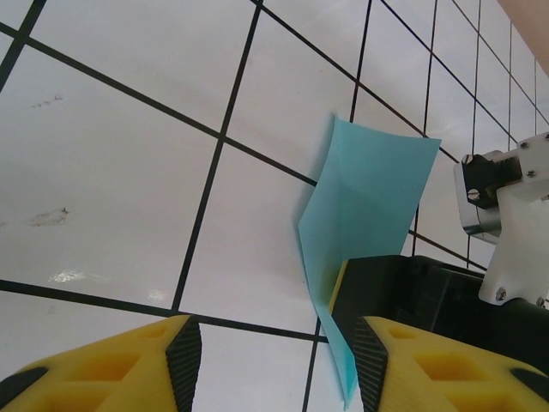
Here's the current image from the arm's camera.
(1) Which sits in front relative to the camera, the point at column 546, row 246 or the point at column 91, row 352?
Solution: the point at column 91, row 352
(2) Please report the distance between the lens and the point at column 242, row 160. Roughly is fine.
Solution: 20cm
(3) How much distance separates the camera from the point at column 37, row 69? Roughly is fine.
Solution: 15cm
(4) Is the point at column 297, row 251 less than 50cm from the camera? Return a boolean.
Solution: true
